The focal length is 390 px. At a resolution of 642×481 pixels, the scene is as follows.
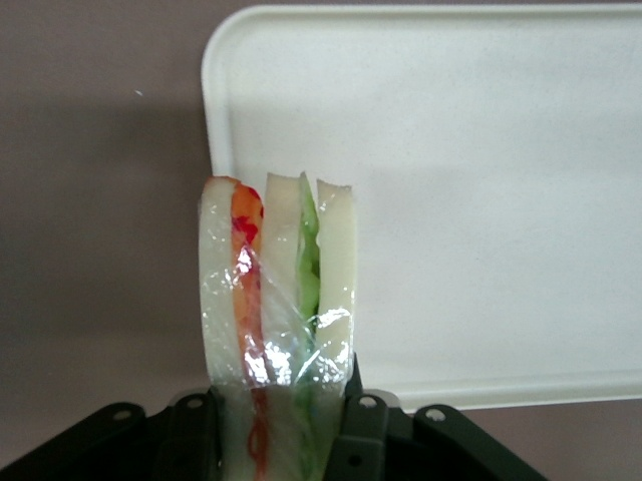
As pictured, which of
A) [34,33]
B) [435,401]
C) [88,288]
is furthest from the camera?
[435,401]

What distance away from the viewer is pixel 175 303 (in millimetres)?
259

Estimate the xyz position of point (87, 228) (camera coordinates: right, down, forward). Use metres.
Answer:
(-0.143, -0.010, 0.235)

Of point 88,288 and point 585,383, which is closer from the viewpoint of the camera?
point 88,288

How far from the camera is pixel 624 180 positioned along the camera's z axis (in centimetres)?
24.1

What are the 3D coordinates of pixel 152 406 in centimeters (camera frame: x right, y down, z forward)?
(-12.9, 12.2, 29.3)

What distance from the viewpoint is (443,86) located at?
0.21 m

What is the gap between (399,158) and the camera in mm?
226

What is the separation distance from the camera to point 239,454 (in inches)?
4.93

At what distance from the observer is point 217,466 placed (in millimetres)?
113

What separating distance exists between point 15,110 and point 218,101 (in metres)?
0.11

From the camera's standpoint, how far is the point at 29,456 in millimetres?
93

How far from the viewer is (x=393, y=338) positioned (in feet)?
0.90

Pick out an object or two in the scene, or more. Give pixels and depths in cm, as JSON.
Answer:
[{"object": "sandwich", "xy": [279, 291], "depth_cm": 13.5}]

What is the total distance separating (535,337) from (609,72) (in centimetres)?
17.9

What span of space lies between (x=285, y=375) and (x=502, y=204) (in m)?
0.18

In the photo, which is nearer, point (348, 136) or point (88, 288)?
point (348, 136)

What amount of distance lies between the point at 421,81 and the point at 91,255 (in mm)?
222
